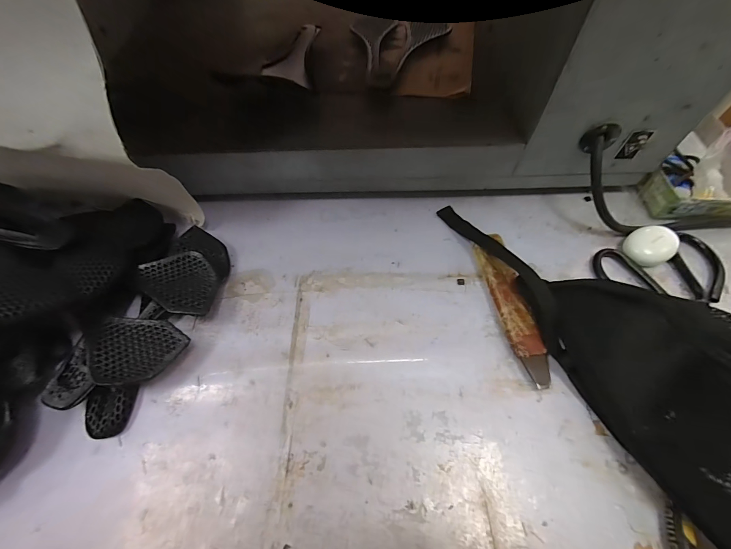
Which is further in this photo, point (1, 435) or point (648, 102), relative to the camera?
point (648, 102)

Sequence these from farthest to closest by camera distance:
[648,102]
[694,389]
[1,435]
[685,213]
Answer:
[685,213]
[648,102]
[1,435]
[694,389]

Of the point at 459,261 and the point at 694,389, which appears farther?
the point at 459,261

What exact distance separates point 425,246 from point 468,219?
0.07 metres

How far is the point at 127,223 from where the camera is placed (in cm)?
39.8

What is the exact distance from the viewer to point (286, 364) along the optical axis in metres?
0.35

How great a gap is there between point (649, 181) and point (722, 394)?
0.30 metres

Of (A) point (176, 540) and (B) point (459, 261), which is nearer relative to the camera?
(A) point (176, 540)

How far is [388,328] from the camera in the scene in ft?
1.19

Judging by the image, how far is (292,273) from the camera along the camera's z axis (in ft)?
1.32

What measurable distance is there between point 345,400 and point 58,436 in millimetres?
284

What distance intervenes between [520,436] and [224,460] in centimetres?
28.1

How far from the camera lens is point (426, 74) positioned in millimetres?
452

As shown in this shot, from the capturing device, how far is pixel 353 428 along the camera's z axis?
1.021 feet

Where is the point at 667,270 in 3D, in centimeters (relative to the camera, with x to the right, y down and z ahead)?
(36.6, -0.5, 38.6)

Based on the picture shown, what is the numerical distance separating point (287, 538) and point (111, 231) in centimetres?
38.2

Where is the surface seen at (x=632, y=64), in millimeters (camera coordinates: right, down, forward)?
(258, -202, 308)

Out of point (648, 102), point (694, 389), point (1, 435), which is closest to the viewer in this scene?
point (694, 389)

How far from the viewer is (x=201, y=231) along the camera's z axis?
407 millimetres

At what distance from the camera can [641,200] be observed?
0.44 metres

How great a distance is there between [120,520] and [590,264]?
1.811 feet

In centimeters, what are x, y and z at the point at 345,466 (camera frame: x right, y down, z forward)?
(-1.8, 17.8, 29.5)

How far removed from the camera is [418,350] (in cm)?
34.7
